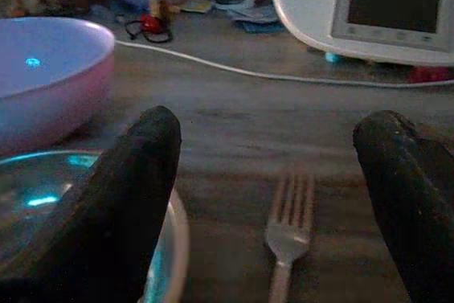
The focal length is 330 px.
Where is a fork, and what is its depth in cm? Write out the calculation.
Pixel: (288, 235)
Edges: (264, 236), (311, 239)
Apparent size = sqrt((311 - 264)^2 + (239 - 236)^2) = 47 px
True size: about 2.4 cm
Depth = focal length * true size / apparent size = 330 * 2.4 / 47 = 16.9 cm
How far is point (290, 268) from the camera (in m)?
0.151
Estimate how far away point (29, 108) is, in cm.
17.4
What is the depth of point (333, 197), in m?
0.190
